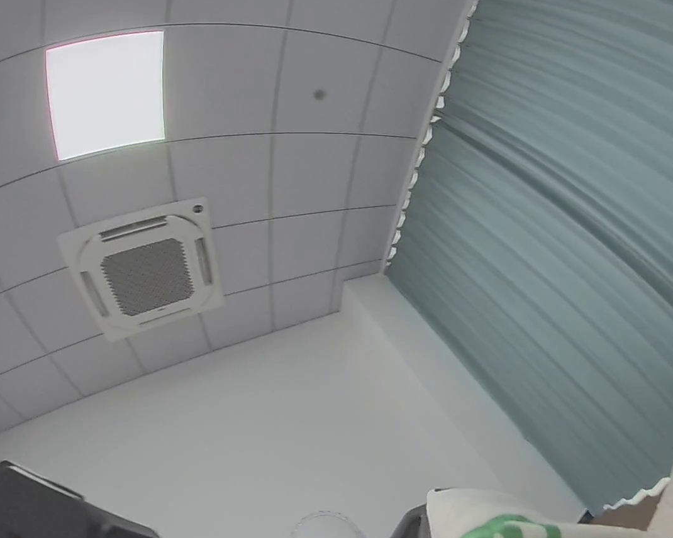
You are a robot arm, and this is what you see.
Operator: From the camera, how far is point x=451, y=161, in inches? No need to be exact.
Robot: Its depth is about 91 in.
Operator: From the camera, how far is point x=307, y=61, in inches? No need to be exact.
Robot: Its depth is about 73 in.
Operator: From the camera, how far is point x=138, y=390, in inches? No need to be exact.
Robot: Its depth is about 99 in.
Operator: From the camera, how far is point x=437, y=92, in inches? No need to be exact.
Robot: Its depth is about 90 in.
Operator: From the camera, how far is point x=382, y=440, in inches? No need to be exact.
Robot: Its depth is about 91 in.
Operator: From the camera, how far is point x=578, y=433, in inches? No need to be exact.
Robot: Its depth is about 62 in.
